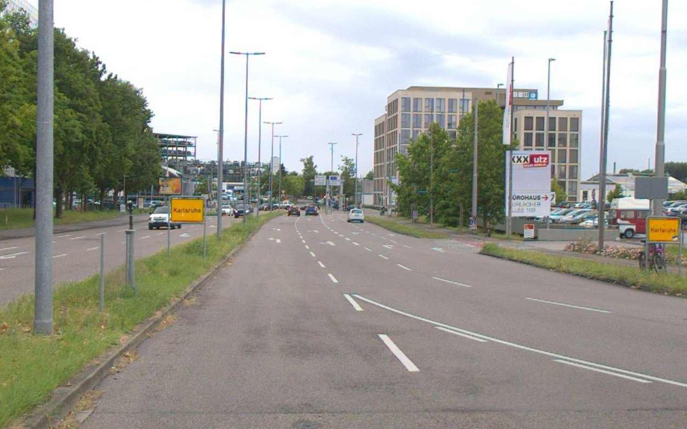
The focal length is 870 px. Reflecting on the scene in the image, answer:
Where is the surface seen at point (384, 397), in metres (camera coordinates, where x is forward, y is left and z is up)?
(7.72, -0.36, -1.53)

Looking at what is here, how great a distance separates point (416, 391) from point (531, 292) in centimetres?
1345

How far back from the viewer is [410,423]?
22.3 ft

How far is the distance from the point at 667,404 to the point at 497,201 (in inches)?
2432

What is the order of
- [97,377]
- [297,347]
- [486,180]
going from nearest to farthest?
[97,377] < [297,347] < [486,180]

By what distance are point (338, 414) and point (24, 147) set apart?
53.0 m

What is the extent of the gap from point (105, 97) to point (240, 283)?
59.9 metres

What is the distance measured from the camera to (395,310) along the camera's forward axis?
15185mm

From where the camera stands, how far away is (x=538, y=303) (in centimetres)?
1764

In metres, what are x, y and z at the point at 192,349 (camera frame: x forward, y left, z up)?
(10.05, 1.75, -1.49)

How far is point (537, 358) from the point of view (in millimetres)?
10398

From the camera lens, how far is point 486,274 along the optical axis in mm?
27269

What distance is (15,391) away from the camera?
6.15m

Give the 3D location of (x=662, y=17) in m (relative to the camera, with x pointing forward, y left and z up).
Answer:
(33.79, -12.09, 7.15)

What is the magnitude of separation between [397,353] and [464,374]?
1390 mm

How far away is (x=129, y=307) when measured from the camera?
38.8 feet

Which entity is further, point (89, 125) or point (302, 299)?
point (89, 125)

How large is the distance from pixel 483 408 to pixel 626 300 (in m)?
13.1

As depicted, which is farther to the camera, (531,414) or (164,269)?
(164,269)

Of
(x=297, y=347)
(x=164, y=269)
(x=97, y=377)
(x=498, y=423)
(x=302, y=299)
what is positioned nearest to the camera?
(x=498, y=423)

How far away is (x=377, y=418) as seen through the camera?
6.95 meters

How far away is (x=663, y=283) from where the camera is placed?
2298 cm

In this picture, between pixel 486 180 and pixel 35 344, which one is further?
pixel 486 180
